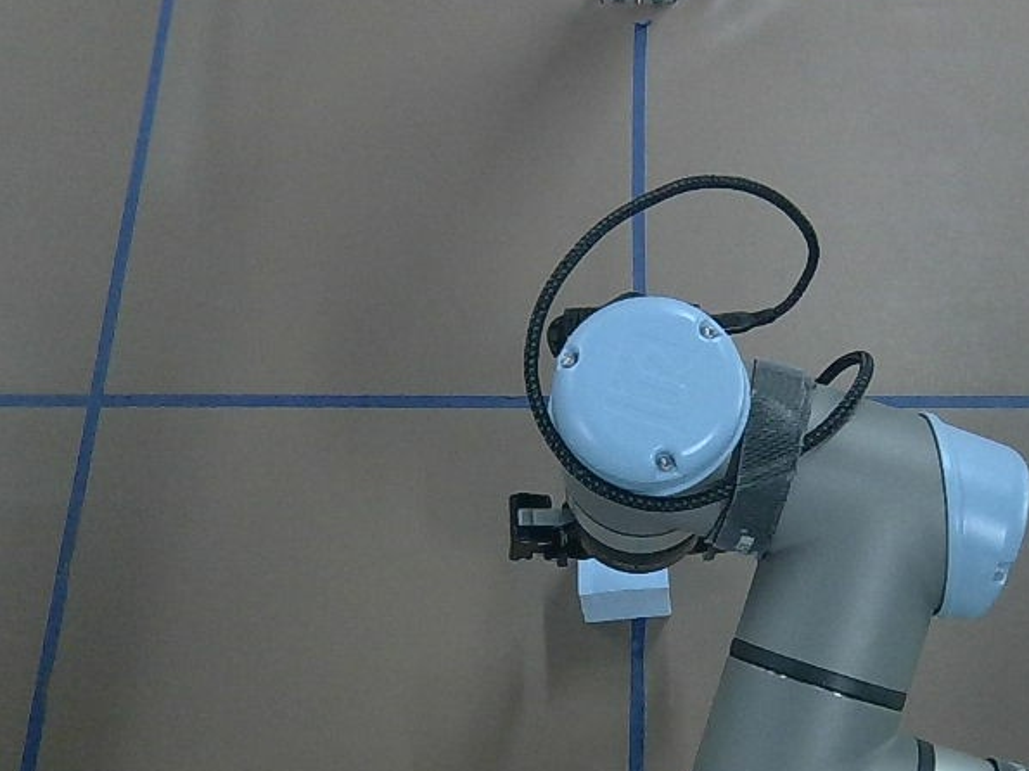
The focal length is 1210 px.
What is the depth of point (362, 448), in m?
0.888
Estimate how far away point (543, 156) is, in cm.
97.8
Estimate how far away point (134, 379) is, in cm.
89.7
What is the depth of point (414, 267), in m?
0.939
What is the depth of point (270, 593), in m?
0.848
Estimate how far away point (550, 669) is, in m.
0.827
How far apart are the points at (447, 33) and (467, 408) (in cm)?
35.8
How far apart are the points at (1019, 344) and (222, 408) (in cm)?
60.2
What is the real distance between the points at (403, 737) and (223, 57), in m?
0.592
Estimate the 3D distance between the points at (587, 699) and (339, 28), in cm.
62.1
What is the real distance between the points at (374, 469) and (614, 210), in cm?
27.7
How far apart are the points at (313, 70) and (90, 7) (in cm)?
20.2
